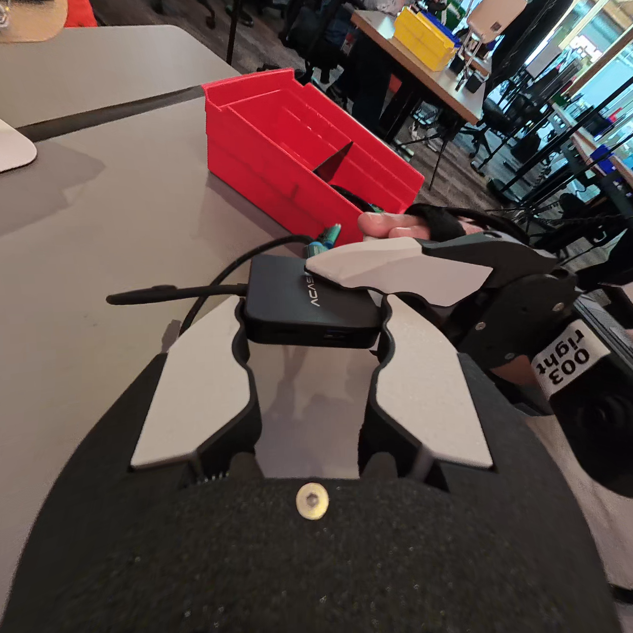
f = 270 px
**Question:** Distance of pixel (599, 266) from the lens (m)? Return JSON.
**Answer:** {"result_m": 2.003}

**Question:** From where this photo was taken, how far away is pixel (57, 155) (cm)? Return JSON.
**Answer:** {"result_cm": 29.7}

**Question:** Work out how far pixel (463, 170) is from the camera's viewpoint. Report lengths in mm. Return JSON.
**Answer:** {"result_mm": 3059}

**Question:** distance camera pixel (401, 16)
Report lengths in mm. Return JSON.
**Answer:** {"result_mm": 1215}

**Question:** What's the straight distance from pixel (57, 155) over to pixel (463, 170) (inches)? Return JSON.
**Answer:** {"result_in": 146.1}

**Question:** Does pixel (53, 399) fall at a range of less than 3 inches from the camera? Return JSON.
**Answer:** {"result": false}

